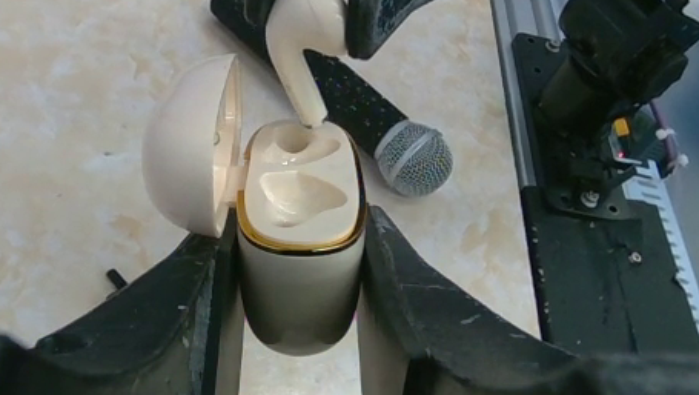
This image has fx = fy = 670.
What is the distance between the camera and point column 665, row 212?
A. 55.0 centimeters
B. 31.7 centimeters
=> A
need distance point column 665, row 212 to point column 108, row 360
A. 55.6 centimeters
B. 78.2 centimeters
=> A
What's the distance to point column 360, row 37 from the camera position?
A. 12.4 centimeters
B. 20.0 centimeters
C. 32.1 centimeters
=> A
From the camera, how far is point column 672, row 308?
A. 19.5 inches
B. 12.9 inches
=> A
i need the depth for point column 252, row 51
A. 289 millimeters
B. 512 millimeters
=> B
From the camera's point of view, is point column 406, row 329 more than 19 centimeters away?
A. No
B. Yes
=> A
